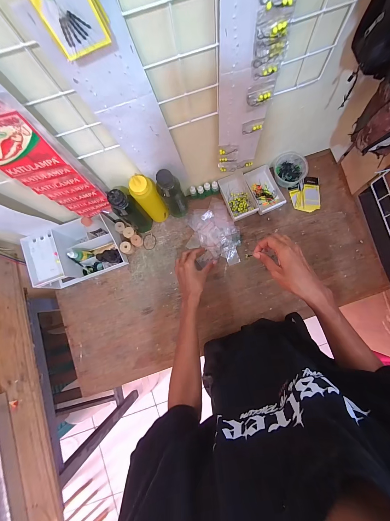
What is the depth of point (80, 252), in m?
0.570
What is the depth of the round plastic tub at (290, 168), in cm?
67.6
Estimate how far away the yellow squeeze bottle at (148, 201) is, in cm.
60.4
